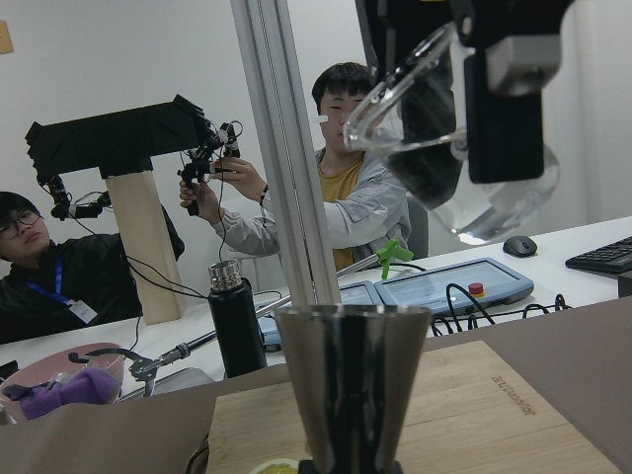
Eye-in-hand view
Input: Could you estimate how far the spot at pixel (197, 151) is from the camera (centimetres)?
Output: around 113.7 centimeters
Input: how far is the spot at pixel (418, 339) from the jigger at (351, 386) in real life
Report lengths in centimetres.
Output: around 2.2 centimeters
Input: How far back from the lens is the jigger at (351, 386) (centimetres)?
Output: around 11.5 centimeters
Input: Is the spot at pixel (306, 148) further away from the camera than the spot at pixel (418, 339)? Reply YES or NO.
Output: YES
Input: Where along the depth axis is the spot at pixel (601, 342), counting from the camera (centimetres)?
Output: around 53.6 centimeters
